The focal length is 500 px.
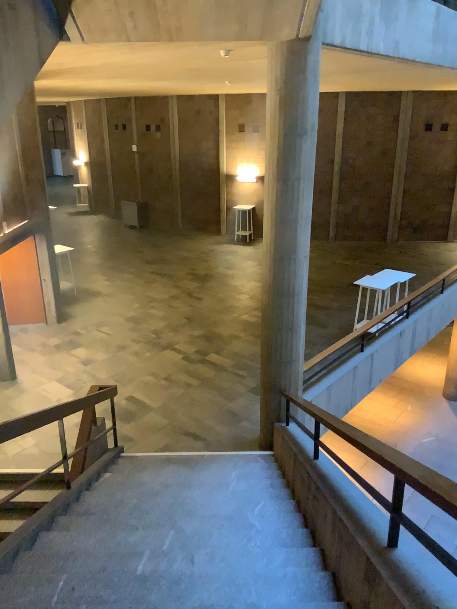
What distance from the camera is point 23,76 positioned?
12.8ft

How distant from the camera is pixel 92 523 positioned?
3.76 meters

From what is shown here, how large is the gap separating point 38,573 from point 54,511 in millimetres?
1014

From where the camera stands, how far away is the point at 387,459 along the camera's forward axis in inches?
81.2

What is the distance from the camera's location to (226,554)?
10.2 ft

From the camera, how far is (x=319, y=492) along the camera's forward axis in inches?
133

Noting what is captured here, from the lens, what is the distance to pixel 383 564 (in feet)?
6.66

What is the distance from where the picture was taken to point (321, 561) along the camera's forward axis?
9.92ft

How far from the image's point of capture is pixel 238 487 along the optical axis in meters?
4.75

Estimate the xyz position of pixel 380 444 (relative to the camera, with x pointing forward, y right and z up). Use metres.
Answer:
(2.23, 0.68, -0.65)

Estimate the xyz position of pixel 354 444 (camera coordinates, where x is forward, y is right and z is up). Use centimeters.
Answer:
(247, 62, -72)

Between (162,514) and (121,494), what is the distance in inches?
26.9

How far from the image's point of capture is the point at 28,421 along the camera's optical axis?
11.4ft

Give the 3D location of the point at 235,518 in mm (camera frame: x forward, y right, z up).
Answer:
(3828, 62, -1677)
